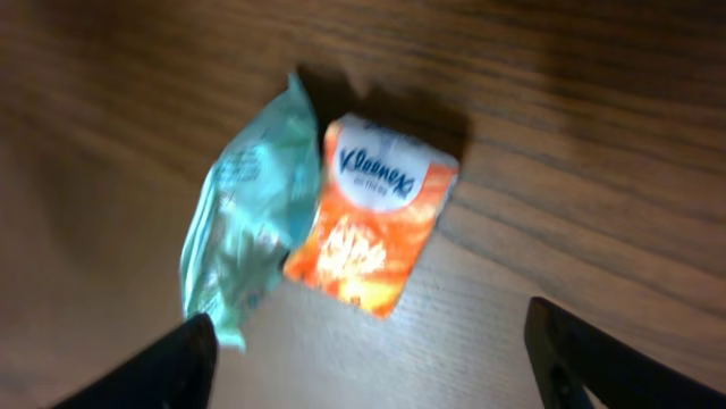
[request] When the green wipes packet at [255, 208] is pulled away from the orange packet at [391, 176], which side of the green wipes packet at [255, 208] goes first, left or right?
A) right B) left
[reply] B
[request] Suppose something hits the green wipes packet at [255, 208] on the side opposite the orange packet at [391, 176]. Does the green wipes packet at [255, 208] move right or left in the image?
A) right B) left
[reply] A
